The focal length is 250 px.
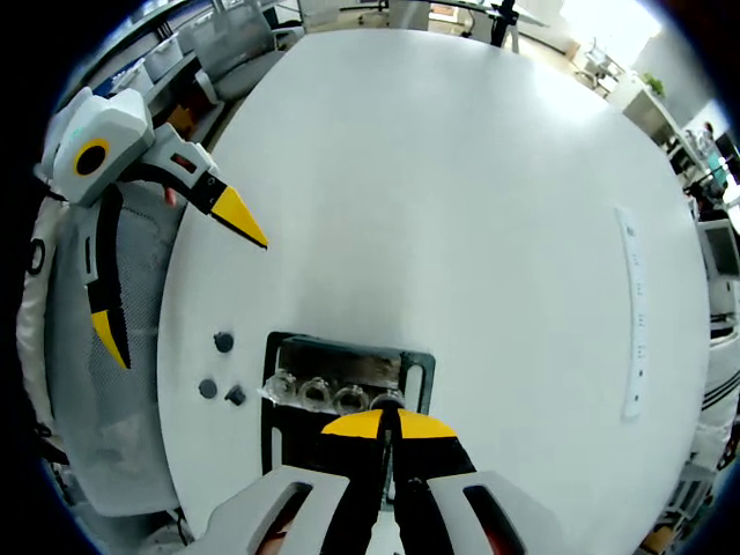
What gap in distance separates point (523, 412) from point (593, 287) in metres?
0.160

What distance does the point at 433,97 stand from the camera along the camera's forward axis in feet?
0.806

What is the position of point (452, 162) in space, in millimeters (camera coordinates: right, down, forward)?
(74, -138, 224)

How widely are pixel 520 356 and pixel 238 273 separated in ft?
0.888

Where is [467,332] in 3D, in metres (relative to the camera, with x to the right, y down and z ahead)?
(0.071, 0.032, 0.194)

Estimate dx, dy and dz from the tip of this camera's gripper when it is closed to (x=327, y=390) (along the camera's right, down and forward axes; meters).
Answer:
(-0.037, -0.003, 0.014)

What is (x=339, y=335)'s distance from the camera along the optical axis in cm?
19.4

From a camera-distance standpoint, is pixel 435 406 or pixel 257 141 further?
pixel 257 141

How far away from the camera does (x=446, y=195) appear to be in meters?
0.216

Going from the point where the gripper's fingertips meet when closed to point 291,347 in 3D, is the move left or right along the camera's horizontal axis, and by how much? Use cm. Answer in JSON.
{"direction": "left", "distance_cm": 6.3}

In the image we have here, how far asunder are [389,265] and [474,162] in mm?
152

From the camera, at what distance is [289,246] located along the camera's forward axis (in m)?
0.207

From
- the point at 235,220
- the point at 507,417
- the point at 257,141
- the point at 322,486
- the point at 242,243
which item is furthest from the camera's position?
the point at 257,141

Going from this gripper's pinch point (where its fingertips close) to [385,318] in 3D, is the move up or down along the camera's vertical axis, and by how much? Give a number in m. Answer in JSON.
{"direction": "up", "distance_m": 0.042}

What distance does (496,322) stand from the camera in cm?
19.5

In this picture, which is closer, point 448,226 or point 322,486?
point 322,486

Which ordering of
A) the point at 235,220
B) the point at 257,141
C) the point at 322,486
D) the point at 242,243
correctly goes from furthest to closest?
the point at 257,141 > the point at 242,243 > the point at 235,220 > the point at 322,486

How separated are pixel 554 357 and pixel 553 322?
35mm

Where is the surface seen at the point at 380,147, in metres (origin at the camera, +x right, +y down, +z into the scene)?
(-0.001, -0.155, 0.227)

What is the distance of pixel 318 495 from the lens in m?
0.045

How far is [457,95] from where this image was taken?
0.248 metres

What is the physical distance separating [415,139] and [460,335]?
0.687ft

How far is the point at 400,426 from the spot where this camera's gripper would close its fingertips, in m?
0.033

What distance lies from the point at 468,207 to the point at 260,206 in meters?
0.206

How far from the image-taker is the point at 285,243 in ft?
0.683

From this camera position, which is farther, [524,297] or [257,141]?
[257,141]

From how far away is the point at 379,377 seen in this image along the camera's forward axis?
0.146 metres
